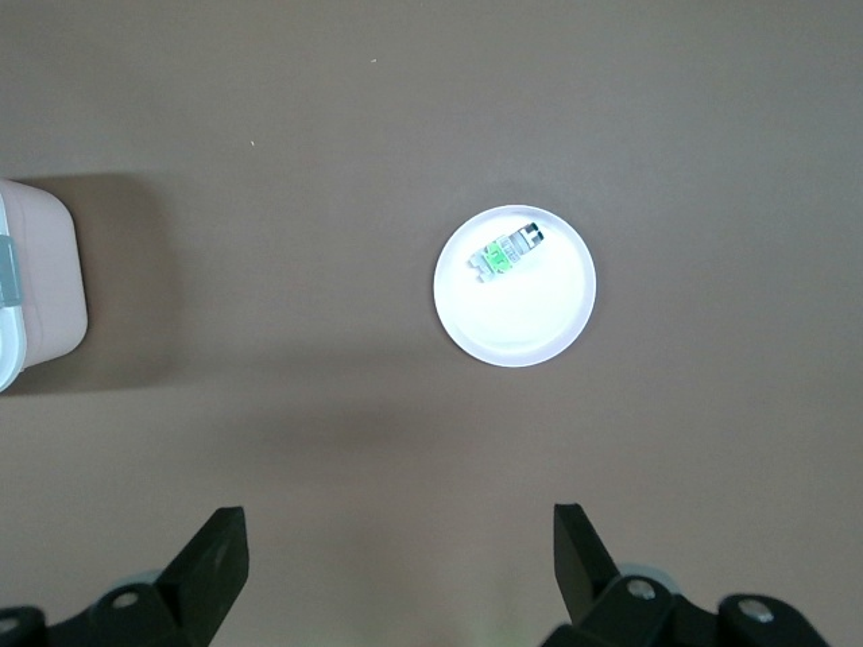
### Please say whether the green-and-white component lies to the right of the robot's hand.
yes

### From the hand camera, give the green-and-white component's vertical offset from the gripper centerline.
up by 8.7 centimeters

### fingertips to the green-and-white component, forward component along the tool axis only?
42.7 centimeters

